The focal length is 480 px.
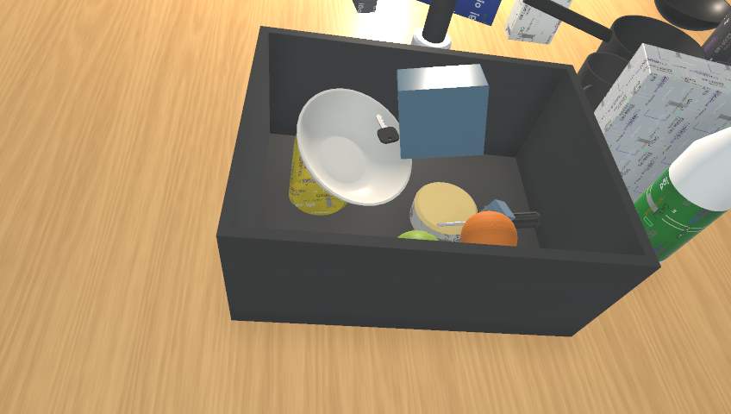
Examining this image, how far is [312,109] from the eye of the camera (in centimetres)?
55.0

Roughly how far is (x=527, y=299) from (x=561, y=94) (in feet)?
0.946

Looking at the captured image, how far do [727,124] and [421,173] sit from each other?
36.9cm

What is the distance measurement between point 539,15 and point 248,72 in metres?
0.558

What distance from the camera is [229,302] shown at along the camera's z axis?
48.9 centimetres

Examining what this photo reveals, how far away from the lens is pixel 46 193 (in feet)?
1.919

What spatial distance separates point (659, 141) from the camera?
0.592 metres

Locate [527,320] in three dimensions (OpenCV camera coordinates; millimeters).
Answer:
(182, 127, 534)

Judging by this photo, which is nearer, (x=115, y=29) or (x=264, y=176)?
(x=264, y=176)

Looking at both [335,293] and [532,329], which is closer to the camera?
[335,293]

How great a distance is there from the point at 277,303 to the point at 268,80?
11.38 inches

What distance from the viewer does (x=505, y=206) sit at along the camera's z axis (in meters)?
0.575

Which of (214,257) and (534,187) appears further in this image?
(534,187)

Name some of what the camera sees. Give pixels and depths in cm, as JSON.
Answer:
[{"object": "block", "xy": [442, 111], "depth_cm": 50.7}, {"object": "can", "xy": [441, 210], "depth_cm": 61.4}, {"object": "bowl", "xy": [351, 147], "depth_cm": 59.3}, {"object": "key", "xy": [386, 132], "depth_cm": 57.3}]

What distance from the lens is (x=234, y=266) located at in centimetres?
43.1

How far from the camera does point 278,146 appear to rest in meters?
0.684

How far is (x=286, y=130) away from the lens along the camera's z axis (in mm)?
693

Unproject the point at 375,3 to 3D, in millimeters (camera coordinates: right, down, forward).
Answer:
(19, -393, 919)
